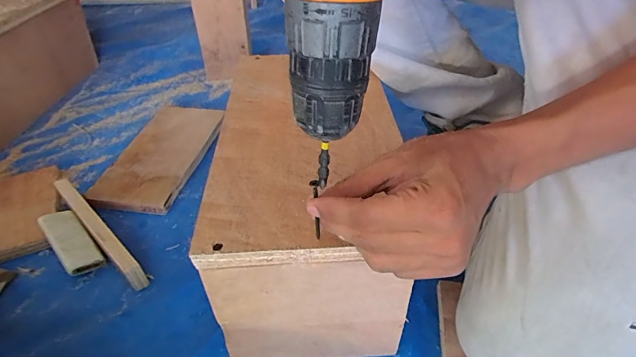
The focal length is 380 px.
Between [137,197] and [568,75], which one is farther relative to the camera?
[137,197]

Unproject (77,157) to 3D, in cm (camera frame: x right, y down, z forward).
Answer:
(-41.1, -3.6, 65.3)

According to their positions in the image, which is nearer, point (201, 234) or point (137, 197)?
point (201, 234)

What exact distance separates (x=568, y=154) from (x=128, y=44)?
3.708 ft

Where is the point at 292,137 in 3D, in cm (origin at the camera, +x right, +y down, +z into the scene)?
(-2.5, -4.0, 37.5)

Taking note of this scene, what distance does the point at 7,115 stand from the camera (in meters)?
0.66

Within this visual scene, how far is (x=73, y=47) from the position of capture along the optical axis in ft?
2.67

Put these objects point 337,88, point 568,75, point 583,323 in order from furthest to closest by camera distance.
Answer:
1. point 568,75
2. point 583,323
3. point 337,88

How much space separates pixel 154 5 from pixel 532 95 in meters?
1.33

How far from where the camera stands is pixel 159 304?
0.44m

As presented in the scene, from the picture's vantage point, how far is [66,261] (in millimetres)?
447

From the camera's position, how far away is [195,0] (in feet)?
2.48

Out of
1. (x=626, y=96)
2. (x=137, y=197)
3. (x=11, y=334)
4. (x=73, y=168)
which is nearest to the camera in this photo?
(x=626, y=96)

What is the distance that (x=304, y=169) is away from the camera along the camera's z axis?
1.100ft

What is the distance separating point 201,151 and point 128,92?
329 millimetres

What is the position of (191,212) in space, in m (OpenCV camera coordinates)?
(-0.181, 0.050, 0.548)

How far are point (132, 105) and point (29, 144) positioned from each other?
0.19m

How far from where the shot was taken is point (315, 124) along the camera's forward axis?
20.3cm

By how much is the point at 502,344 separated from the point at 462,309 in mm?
45

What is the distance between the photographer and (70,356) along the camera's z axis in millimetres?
394

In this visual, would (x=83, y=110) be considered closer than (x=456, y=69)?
No

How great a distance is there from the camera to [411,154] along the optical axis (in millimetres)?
243

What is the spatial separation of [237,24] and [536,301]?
0.74 metres
